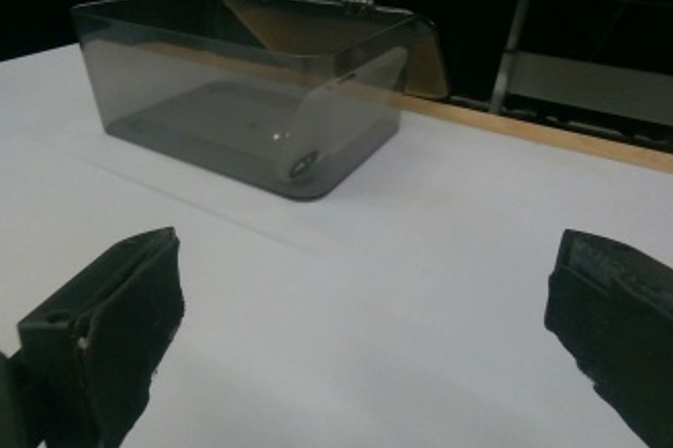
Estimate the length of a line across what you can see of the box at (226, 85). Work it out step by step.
Real size ≈ 24.8 cm
Edge pixels: (89, 68), (398, 108)
Size in the image = √((398 - 89)² + (108 - 68)²) = 312 px
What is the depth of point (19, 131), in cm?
38.2
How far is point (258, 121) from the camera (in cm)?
28.4
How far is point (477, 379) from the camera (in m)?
0.196
